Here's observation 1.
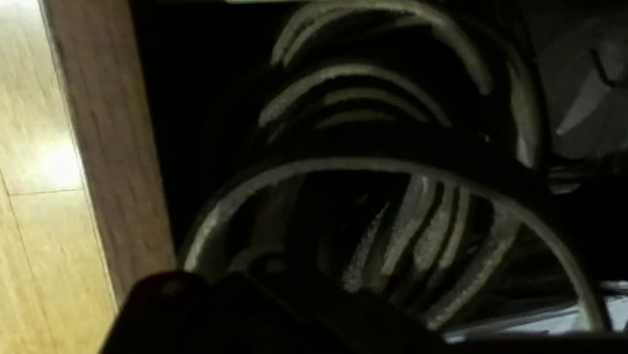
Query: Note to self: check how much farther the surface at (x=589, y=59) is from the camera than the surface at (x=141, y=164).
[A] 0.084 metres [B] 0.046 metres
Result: A
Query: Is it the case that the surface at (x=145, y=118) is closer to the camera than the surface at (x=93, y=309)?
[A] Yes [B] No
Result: A
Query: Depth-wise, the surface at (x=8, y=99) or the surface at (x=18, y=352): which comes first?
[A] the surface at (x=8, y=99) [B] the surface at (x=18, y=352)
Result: A
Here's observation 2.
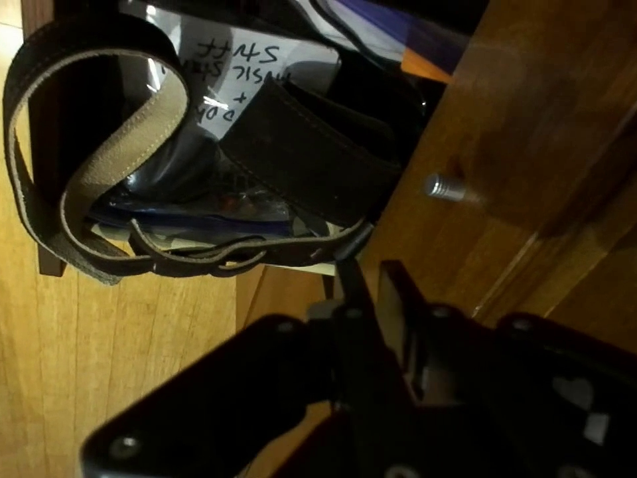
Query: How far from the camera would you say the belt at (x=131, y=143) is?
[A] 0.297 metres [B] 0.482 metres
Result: A
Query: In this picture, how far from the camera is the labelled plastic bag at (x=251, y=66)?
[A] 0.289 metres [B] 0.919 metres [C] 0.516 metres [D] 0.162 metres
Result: A
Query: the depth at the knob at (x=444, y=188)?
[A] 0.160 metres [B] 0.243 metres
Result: B
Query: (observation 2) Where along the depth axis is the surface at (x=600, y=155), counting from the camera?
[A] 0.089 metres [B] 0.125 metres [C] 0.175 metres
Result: C
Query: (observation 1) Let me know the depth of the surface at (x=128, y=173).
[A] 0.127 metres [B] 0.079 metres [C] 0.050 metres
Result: A
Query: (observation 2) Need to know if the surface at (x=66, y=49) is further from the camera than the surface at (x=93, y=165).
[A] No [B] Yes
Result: A
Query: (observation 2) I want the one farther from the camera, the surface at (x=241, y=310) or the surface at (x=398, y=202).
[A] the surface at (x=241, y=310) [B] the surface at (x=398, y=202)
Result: A
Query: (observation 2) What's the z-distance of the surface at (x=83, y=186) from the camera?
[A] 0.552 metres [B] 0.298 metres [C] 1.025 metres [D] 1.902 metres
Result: B
